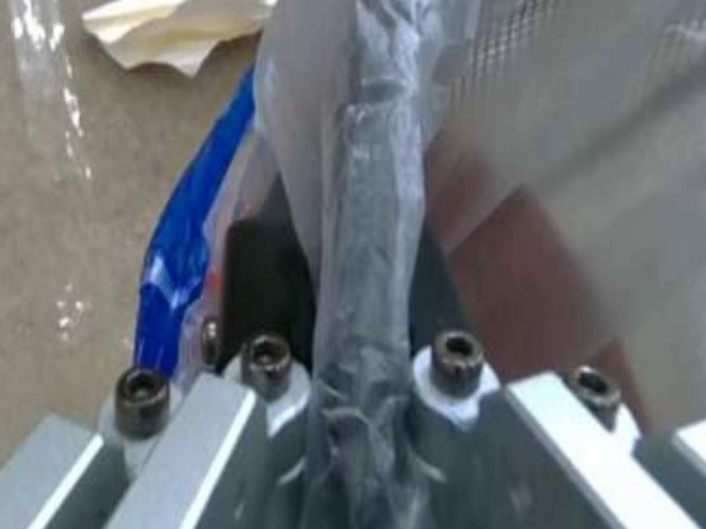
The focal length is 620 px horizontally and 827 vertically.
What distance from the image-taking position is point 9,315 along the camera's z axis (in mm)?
409

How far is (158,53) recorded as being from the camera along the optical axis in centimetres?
50.5

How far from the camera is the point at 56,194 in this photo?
1.478ft

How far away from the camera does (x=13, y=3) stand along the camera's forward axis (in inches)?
18.92

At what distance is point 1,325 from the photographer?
0.404 meters

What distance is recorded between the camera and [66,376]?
41.6cm

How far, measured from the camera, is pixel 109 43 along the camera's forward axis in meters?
0.496

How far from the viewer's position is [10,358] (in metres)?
0.401
